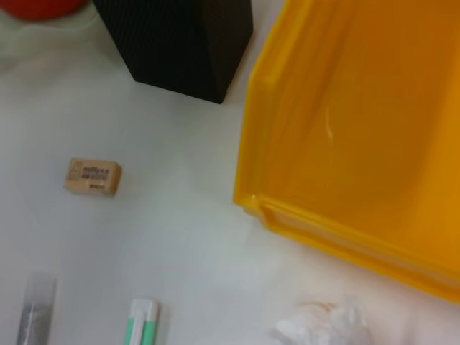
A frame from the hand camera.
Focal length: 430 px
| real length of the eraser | 0.033 metres |
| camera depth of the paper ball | 0.239 metres |
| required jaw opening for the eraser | 0.023 metres |
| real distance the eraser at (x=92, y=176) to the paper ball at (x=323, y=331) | 0.170 metres |
